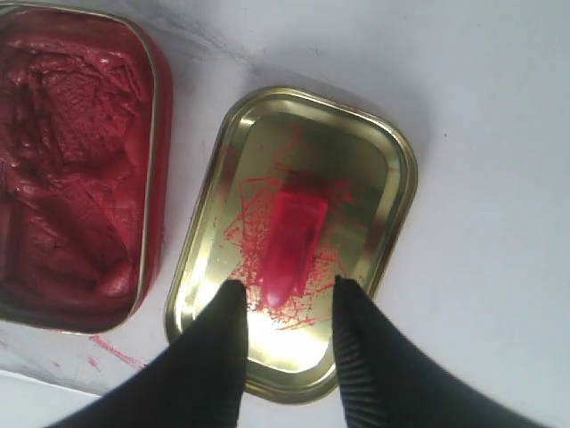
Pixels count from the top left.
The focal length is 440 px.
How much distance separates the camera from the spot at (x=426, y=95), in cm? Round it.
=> It's roughly 18cm from the lens.
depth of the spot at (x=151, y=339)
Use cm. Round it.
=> It's roughly 21cm from the lens.
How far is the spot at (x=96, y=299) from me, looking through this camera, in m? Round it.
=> About 0.20m.
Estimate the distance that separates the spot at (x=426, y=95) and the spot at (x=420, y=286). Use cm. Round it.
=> 8cm or so.
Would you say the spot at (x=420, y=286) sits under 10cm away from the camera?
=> No
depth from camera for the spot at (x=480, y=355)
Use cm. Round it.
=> The spot at (x=480, y=355) sits about 20cm away.
